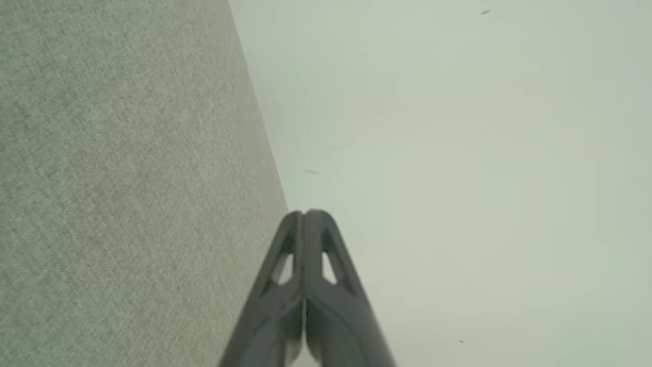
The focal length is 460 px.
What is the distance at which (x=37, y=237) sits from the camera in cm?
16.7

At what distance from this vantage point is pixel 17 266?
156mm

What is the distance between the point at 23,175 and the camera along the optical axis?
6.48 inches

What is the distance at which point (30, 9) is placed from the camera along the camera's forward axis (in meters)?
0.180

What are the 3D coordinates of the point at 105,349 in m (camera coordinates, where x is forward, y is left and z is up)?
(0.193, 0.099, -0.075)

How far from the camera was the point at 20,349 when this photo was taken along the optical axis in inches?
5.99

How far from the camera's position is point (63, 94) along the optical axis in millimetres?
191

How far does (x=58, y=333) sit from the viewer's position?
16.9 centimetres

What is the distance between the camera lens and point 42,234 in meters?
0.169

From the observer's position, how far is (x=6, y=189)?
157 millimetres

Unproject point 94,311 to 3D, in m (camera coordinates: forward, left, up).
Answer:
(0.190, 0.102, -0.057)
